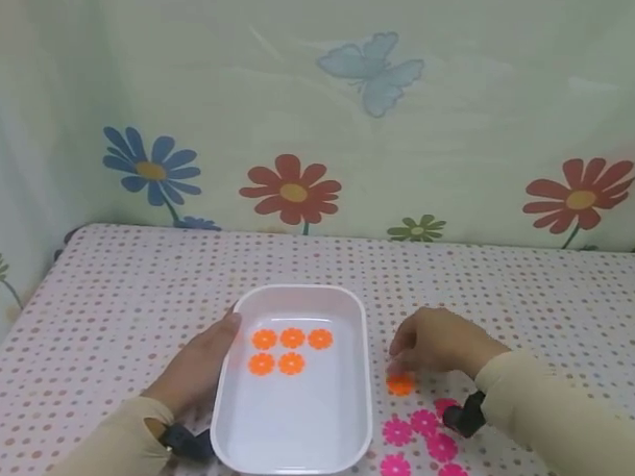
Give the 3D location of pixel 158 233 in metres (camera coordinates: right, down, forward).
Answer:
(-0.260, -0.010, 0.831)

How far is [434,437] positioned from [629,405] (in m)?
0.250

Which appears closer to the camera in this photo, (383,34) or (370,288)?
(383,34)

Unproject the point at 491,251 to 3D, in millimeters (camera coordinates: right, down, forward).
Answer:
(281, 23, 789)

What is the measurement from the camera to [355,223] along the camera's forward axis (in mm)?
793

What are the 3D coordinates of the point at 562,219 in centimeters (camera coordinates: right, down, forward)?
(37.8, -3.3, 74.6)

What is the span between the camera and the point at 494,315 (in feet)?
2.309

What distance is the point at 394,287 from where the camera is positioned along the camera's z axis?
0.743 meters

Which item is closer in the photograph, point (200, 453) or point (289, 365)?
point (200, 453)

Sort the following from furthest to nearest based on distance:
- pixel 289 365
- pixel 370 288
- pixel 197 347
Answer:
1. pixel 370 288
2. pixel 289 365
3. pixel 197 347

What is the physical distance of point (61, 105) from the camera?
0.659 metres

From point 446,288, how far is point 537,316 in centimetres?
13.2

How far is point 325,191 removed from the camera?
73.6 cm

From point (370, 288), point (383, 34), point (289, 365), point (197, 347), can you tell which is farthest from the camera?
point (370, 288)

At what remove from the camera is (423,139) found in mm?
651

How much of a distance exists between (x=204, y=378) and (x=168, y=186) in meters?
0.342

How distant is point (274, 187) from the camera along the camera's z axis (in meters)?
0.737

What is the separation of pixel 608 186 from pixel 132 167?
2.261ft

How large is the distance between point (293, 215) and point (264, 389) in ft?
0.966

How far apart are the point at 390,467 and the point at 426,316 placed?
182mm

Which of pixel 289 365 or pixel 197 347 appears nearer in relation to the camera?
pixel 197 347

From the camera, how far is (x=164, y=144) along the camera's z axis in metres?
0.686

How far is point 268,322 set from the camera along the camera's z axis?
2.250ft
